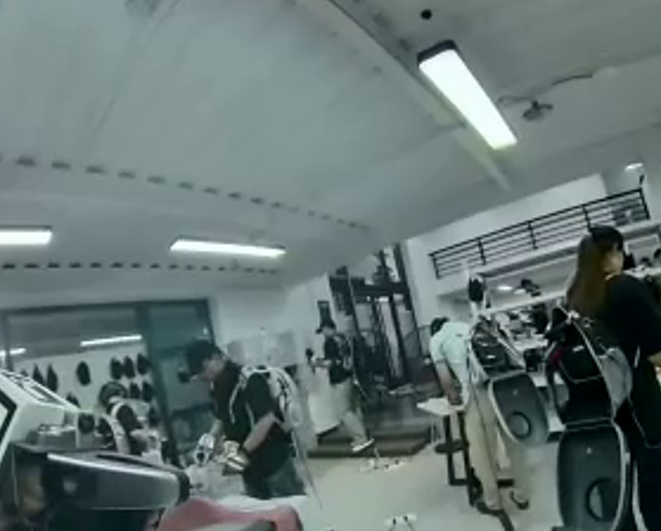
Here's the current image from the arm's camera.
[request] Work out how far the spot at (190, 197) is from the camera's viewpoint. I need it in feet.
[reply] 10.5
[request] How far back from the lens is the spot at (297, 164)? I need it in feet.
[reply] 10.3
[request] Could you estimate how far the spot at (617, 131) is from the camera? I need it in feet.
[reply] 9.4
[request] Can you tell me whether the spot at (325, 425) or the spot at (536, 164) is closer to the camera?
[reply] spot at (536, 164)
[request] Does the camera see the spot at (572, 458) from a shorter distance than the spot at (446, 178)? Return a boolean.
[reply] True
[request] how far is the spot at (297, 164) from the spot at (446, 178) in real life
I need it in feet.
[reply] 5.2
